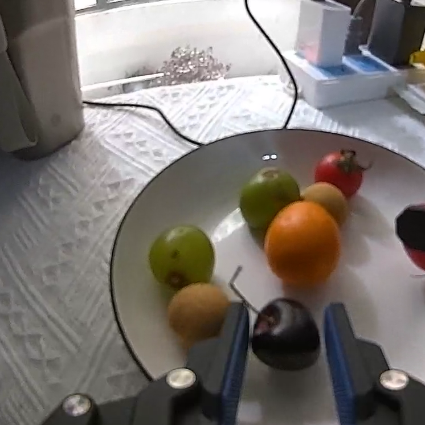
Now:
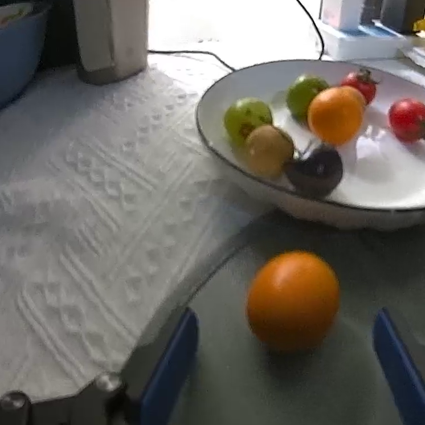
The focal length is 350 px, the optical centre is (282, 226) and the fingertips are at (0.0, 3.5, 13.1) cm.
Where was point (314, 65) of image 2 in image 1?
[280, 137]
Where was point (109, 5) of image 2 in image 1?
[20, 69]
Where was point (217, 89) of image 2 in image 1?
[147, 200]
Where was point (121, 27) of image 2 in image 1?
[41, 90]
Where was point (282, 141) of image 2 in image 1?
[221, 319]
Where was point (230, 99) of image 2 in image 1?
[158, 227]
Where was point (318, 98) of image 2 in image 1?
[278, 224]
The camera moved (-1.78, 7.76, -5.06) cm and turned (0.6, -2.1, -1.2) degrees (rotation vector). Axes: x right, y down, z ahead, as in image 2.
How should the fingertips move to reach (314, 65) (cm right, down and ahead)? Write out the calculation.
Match in image 1: (280, 137)
Lens distortion: too large to triangulate
Estimated depth ≈ 25.6 cm
Right of the camera ≈ 2.5 cm
Down from the camera ≈ -12.8 cm
Offset = (right, down, depth) - fingertips = (2.5, -12.8, 25.6) - (0.0, 3.5, 13.1) = (2.5, -16.3, 12.5) cm
Between the fingers? no
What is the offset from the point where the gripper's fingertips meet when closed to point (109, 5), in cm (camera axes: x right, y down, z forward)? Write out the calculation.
Match in image 1: (20, 69)
Lens distortion: too large to triangulate
Estimated depth ≈ 21.5 cm
Right of the camera ≈ -14.0 cm
Down from the camera ≈ -17.9 cm
Offset = (right, down, depth) - fingertips = (-14.0, -17.9, 21.5) - (0.0, 3.5, 13.1) = (-14.0, -21.4, 8.4) cm
Between the fingers? no
